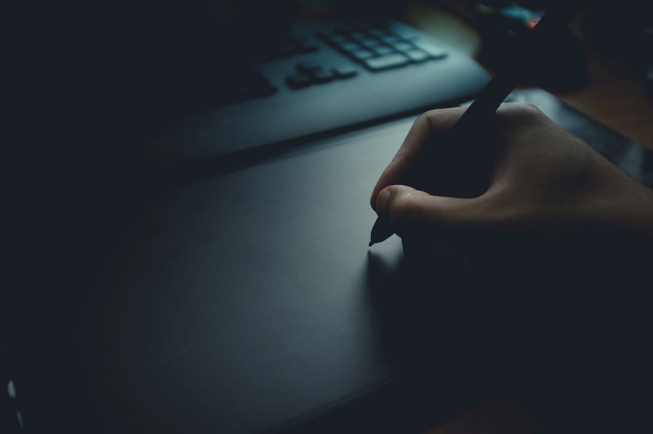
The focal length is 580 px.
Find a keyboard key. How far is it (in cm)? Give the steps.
Location: (386, 61)
Edges: (365, 64), (407, 59)
Span in pixels = sqrt((407 - 365)**2 + (64 - 59)**2) = 42 px
Real span ~ 3.7 cm
Depth = focal length * real span / span in pixels = 580 * 3.7 / 42 = 51.1 cm
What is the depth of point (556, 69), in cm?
53.2
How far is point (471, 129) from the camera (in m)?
0.32
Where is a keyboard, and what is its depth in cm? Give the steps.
Location: (326, 88)
Edges: (156, 143), (472, 59)
Span in pixels = sqrt((472 - 156)**2 + (143 - 59)**2) = 327 px
Real span ~ 26.5 cm
Depth = focal length * real span / span in pixels = 580 * 26.5 / 327 = 47.0 cm
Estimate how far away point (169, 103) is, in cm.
43.4
